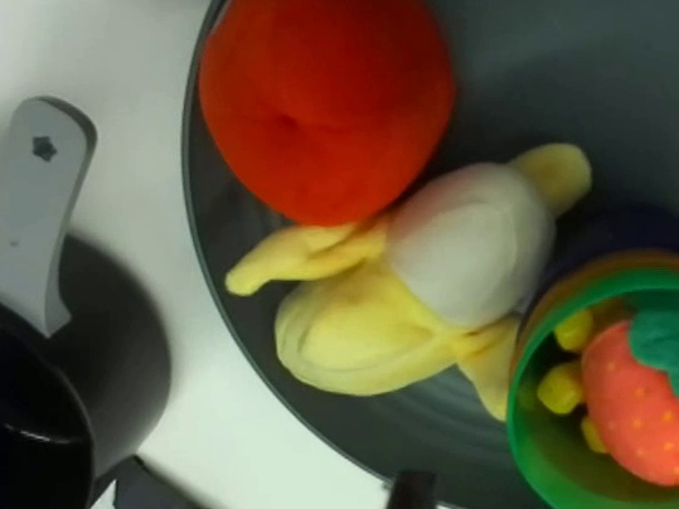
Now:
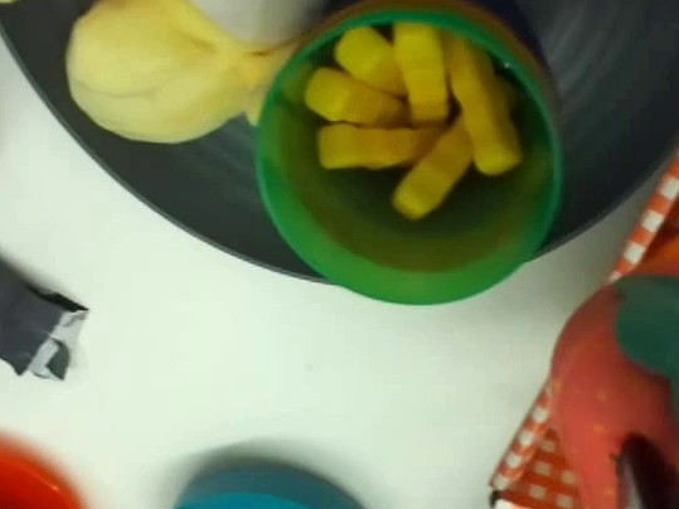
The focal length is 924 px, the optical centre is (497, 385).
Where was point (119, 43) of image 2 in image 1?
[349, 332]
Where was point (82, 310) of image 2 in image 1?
out of view
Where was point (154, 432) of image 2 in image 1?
out of view
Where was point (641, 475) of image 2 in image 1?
on the gripper
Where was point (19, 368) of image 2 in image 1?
out of view
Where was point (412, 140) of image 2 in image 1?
hidden
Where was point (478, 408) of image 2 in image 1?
out of view
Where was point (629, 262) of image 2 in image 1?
out of view
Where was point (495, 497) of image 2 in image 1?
out of view
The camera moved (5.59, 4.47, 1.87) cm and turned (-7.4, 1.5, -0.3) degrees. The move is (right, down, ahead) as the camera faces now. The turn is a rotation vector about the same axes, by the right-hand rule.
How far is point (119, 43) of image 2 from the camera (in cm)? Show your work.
In image 1: (349, 332)
Lens distortion: small
Corrected for the turn = (349, 332) rotated by (7.4, -1.5, 0.3) degrees = (322, 209)
Disparity in x = 322 - 119 = 203 px
Pixels from centre = 322 - 497 = -175 px
Depth = (focal length × move right - pixels from centre × move ahead) / disparity = (924 × 5.59 - (-175) × 1.87) / 203 = (5165.16 - (-327.25)) / 203 = 5492.41 / 203 = 27.1 cm
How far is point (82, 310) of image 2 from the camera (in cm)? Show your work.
In image 1: out of view, so can't triangulate
Depth ≈ 41.0 cm
